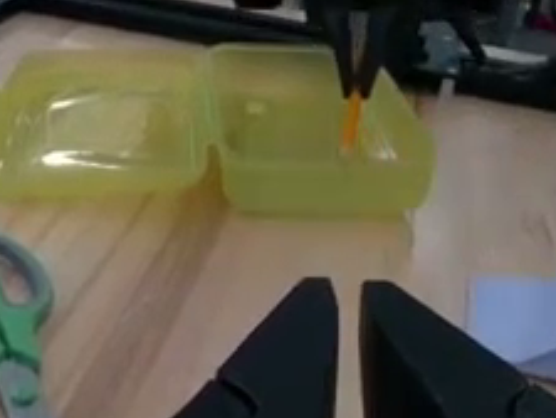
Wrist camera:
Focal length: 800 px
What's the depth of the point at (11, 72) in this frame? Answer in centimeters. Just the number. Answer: 64.3
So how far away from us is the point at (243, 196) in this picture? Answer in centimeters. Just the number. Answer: 49.8
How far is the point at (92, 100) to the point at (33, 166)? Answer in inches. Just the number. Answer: 5.0
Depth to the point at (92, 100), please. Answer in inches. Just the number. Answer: 23.8
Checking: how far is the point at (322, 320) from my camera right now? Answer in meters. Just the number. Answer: 0.091
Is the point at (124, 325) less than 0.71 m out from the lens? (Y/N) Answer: Y.
